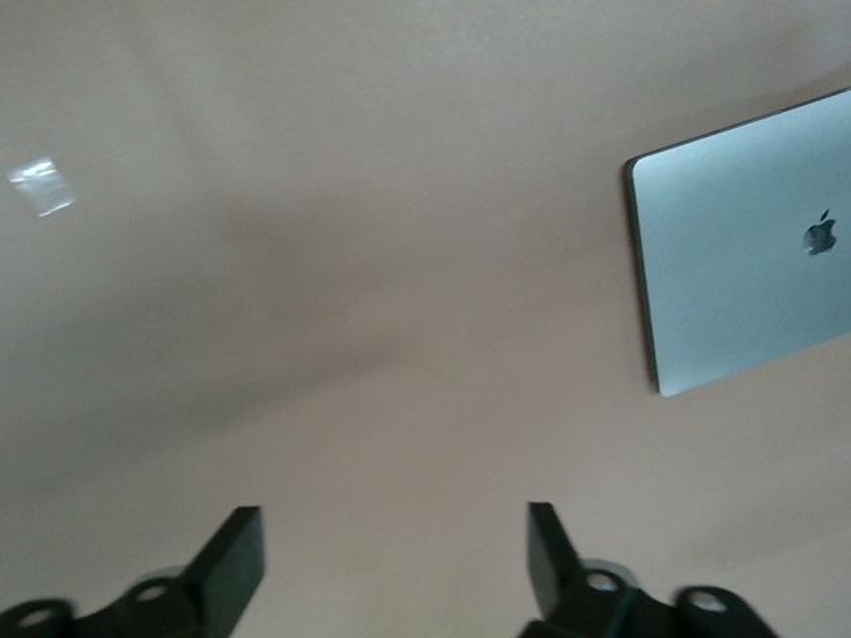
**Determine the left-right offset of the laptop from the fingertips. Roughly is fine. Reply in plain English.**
Probably 0.25 meters right.

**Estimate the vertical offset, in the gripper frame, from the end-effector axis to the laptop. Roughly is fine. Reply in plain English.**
Should be 0.13 meters up.

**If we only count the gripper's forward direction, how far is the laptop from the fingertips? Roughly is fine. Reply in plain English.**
Estimated 0.25 meters.

